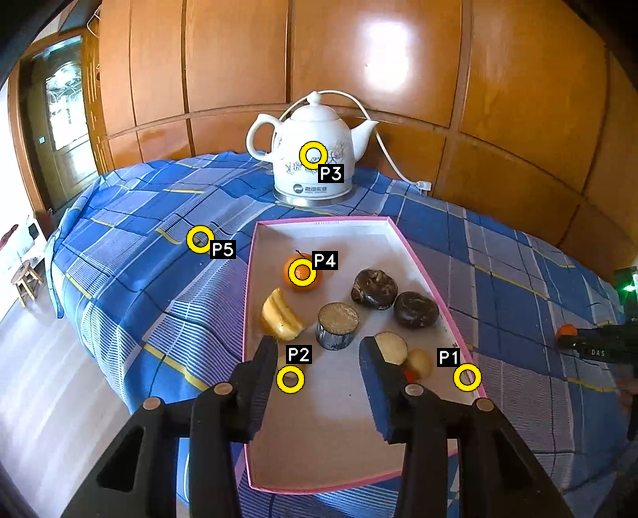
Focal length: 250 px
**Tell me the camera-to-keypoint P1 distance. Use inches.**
6.9

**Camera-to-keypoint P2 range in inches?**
7.5

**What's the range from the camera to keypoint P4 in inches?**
9.6

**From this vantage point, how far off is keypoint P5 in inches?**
12.3

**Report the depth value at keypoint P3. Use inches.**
13.7

